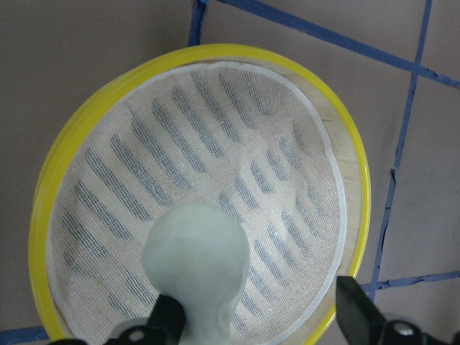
gap between jaw tips and the white bun at pixel (198, 269), in cm?
Answer: 3.1 cm
